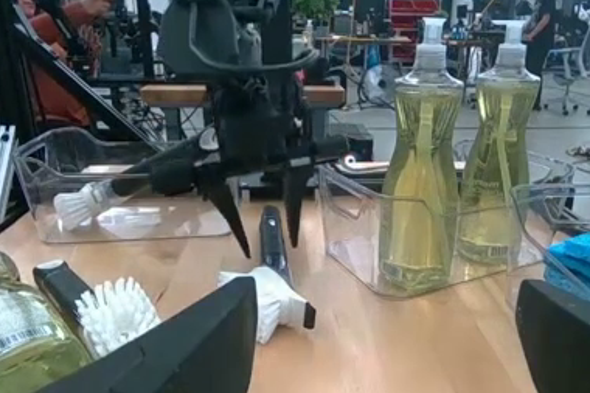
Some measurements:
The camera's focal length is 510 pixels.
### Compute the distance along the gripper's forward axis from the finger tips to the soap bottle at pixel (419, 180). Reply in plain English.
Depth-wise, along the approach, the soap bottle at pixel (419, 180) lies in front of the fingers by 37.0cm.

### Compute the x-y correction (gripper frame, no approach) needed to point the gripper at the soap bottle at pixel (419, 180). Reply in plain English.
To line the gripper up with the soap bottle at pixel (419, 180) in its own frame, it should move 6.6cm to the right and 7.2cm down.

